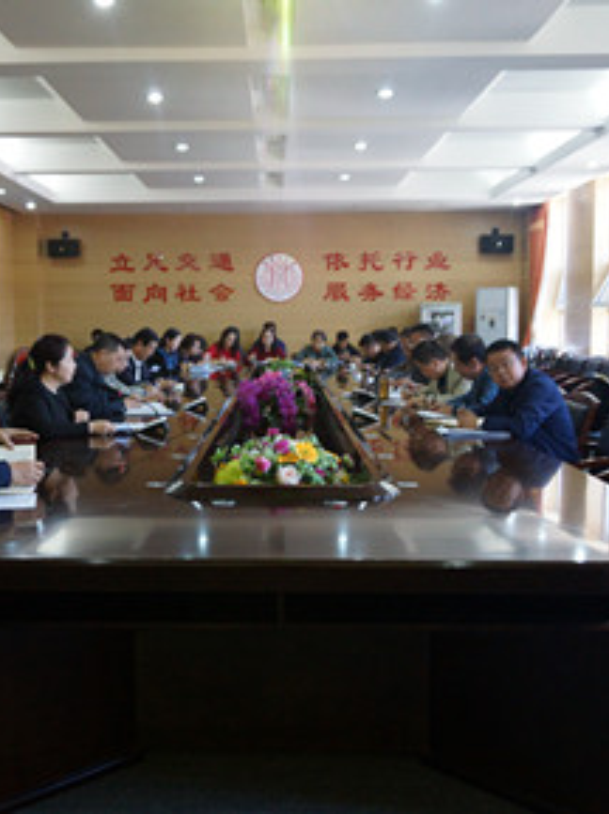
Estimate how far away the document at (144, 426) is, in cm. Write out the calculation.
Edges: (114, 429), (166, 423)
True size ≈ 28.1 cm
Apparent size = √((166 − 114)² + (429 − 423)²) = 52 px
Focal length ≈ 920 px
Distance from the camera = focal length × true size ÷ apparent size = 920 × 28.1 ÷ 52 = 497.2 cm
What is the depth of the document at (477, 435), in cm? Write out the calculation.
Edges: (437, 433), (510, 437)
True size ≈ 38.3 cm
Apparent size = √((510 − 437)² + (437 − 433)²) = 73 px
Distance from the camera = focal length × true size ÷ apparent size = 920 × 38.3 ÷ 73 = 482.7 cm
